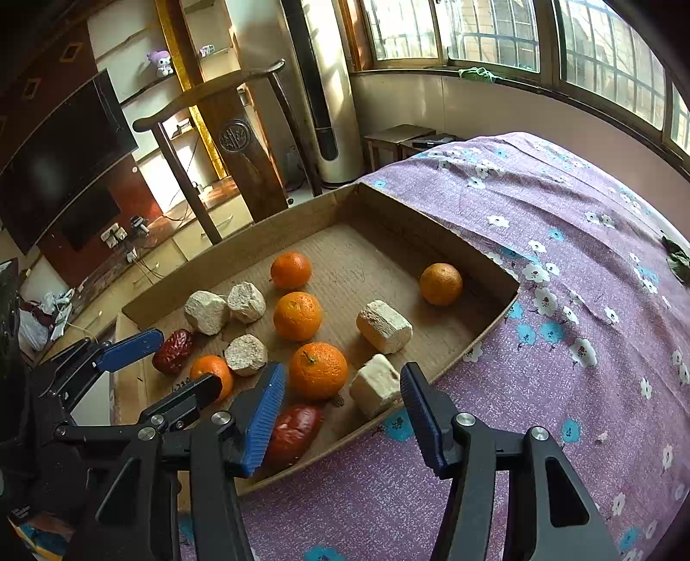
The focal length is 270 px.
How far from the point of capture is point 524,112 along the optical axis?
29.85 inches

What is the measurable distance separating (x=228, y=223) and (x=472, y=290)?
5.413 feet

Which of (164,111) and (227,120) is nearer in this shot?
(164,111)

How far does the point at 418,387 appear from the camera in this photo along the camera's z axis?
0.09 metres

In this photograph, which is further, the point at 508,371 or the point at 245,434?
the point at 508,371

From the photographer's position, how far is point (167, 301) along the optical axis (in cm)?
23.4

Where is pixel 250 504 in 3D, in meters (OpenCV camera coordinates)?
(-0.059, 0.135, 0.127)

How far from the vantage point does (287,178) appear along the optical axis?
191.5 centimetres

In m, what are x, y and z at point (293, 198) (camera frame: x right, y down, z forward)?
(-0.361, -0.761, 1.902)

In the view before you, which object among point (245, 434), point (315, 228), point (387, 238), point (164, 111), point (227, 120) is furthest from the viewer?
point (227, 120)

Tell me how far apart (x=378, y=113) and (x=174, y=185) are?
156.0 cm

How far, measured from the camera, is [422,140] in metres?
1.15

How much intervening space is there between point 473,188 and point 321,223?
215mm

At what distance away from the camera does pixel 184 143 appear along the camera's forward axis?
4.549 feet

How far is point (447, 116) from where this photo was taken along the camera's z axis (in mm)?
1136

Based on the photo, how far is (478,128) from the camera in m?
1.04

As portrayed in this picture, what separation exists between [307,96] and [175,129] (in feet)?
3.06

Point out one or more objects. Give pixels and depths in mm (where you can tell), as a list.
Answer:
- TV cabinet (159, 260): 1380 mm
- cloth-covered table (561, 302): 169 mm
- date (296, 434): 134 mm
- pale chunk (375, 391): 131 mm
- shallow cardboard tray (483, 332)
